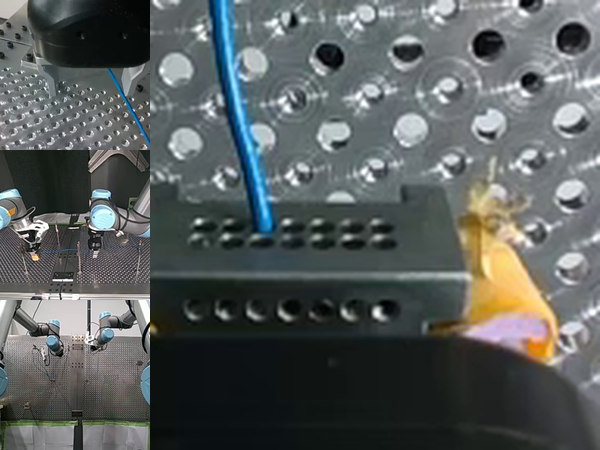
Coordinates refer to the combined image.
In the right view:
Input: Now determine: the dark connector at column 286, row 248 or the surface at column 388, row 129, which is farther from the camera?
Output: surface at column 388, row 129
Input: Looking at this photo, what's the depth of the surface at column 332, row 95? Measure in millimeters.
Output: 242
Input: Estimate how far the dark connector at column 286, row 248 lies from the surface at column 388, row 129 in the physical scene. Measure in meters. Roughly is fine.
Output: 0.13
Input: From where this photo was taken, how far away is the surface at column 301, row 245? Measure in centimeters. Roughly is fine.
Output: 12
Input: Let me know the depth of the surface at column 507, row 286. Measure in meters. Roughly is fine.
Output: 0.12
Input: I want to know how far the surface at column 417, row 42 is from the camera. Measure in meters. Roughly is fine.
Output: 0.24
